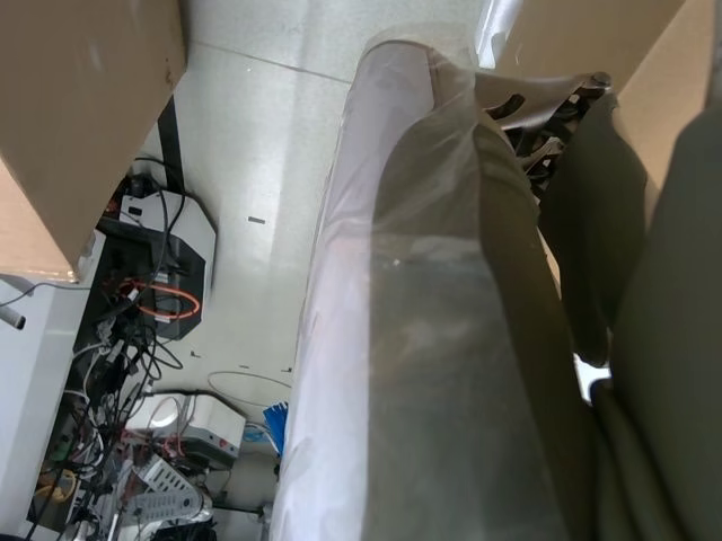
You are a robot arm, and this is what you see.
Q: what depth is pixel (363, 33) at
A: 67 cm
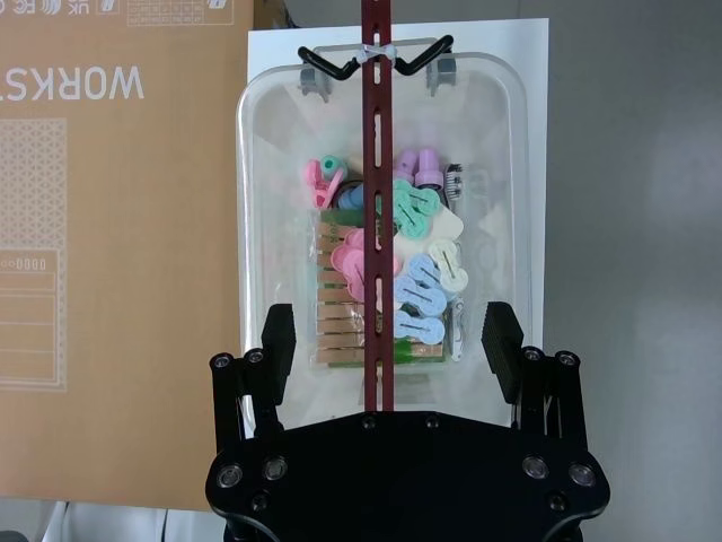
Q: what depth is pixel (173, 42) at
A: 50 cm
